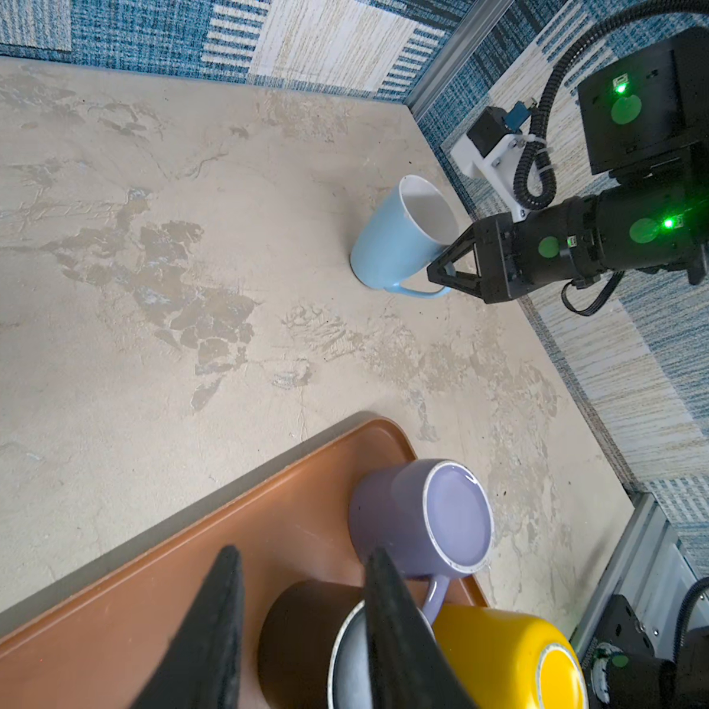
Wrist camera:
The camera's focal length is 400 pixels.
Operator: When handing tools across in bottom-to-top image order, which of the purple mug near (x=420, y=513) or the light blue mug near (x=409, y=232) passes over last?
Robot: The light blue mug
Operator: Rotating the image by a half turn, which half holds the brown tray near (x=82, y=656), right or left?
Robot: Right
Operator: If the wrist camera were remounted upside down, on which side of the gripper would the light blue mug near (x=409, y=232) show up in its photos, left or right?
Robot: Left
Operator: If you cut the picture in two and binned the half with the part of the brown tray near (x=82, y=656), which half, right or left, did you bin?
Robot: Left
